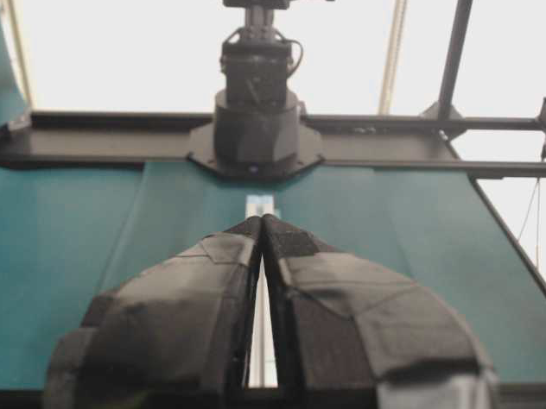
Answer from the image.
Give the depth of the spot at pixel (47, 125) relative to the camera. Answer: roughly 66.0 centimeters
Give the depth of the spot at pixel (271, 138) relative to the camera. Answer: roughly 52.4 centimeters
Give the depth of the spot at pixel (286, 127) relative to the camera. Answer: roughly 52.7 centimeters
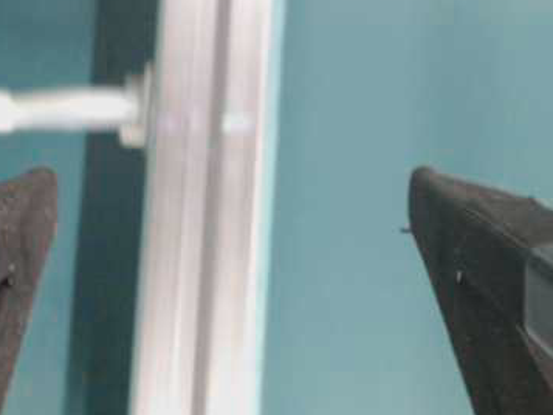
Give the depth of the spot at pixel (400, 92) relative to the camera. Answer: roughly 31.1 centimeters
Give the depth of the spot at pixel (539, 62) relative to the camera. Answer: roughly 30.6 centimeters
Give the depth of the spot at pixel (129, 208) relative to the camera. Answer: roughly 30.3 centimeters
